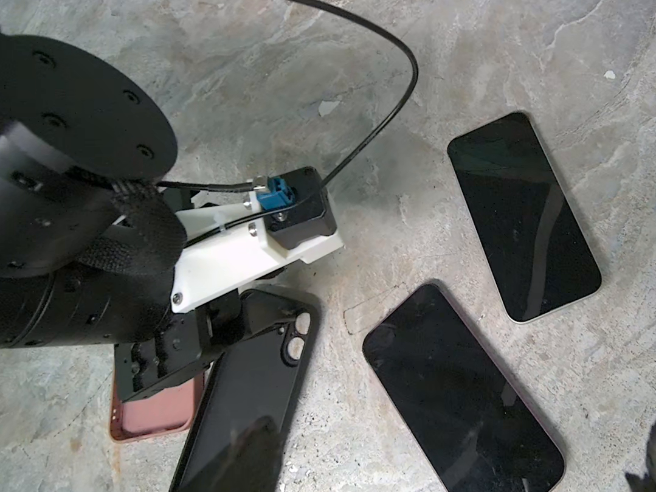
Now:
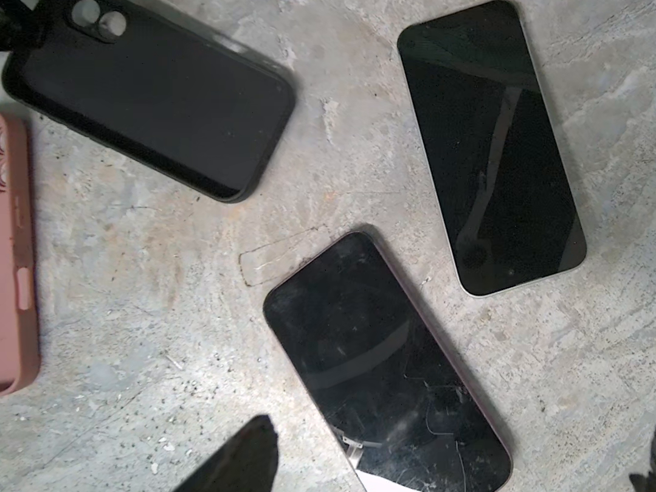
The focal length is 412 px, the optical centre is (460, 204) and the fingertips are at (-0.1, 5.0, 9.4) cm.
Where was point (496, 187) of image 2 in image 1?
[527, 241]
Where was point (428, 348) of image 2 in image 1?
[487, 370]
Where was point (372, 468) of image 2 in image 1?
[451, 475]
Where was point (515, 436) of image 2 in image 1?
[566, 441]
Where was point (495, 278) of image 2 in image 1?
[533, 309]
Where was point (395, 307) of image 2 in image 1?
[459, 338]
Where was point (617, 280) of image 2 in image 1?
[632, 301]
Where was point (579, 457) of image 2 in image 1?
[623, 457]
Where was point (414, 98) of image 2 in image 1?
[461, 185]
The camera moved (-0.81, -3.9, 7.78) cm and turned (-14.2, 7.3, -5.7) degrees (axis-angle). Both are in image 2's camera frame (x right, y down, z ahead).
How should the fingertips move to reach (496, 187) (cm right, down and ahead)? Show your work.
Same point in image 1: (527, 241)
Lens distortion: small, but non-square pixels can throw off triangulation
Estimated depth ≈ 22.4 cm
Right of the camera = (x - centre x) · depth / focal length = (496 - 460) · 22.4 / 412 = 2.0 cm
Down from the camera = (y - centre y) · depth / focal length = (187 - 204) · 22.4 / 412 = -0.9 cm
From the fingertips = (right, down, depth) - fingertips = (2.0, -0.9, 22.4) - (-0.1, 5.0, 9.4) = (2.1, -5.9, 13.0) cm
If I closed now, would that point be between the fingertips? no
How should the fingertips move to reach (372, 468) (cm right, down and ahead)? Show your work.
Same point in image 1: (451, 475)
Lens distortion: small
With the camera's turn undone = (451, 475) rotated by (14.2, -7.3, 5.7) degrees = (383, 345)
Shift in y = 345 - 468 = -123 px
Pixels from centre = 345 - 204 = 141 px
Depth = (focal length · move down - pixels from centre · move ahead) / shift = (412 · (-3.9) - 141 · 7.78) / (-123) = (-1606.8 - 1096.98) / (-123) = -2703.78 / (-123) = 22.0 cm
Right of the camera ≈ -4.8 cm
Down from the camera ≈ 13.3 cm
From the fingertips = (right, down, depth) - fingertips = (-4.8, 13.3, 22.0) - (-0.1, 5.0, 9.4) = (-4.7, 8.3, 12.6) cm
If I closed now, would that point be between the fingertips? no
